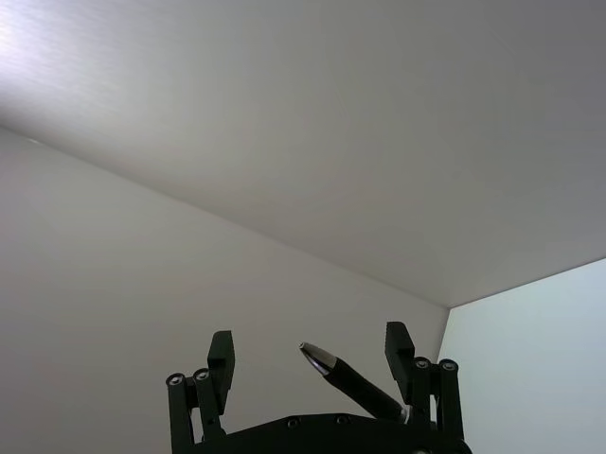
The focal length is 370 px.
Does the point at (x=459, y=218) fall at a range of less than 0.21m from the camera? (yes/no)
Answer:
no
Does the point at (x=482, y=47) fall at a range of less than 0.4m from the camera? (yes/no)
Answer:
yes
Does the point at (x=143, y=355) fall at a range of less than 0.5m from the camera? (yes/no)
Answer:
no
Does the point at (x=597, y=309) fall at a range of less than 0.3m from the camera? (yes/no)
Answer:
no
